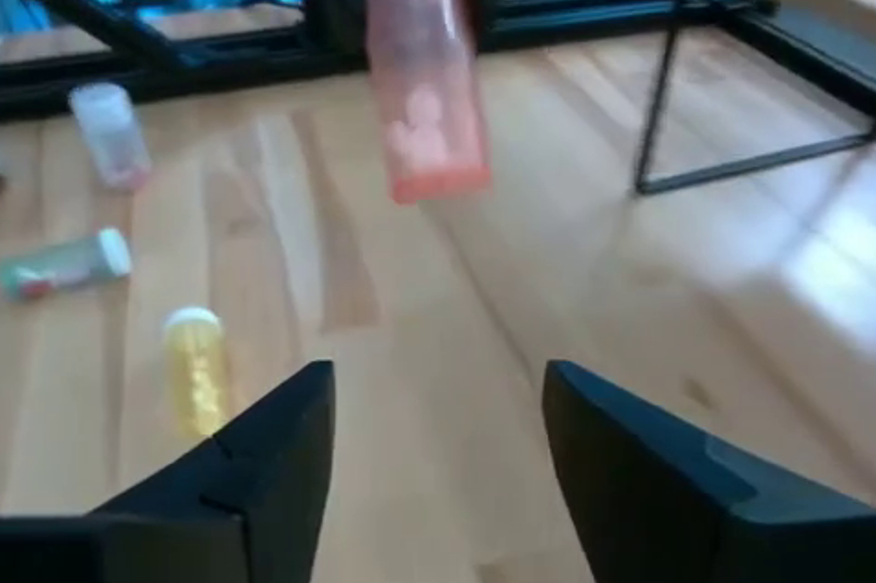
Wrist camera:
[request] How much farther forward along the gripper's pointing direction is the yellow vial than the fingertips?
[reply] About 6.1 in.
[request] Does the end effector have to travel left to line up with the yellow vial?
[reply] Yes.
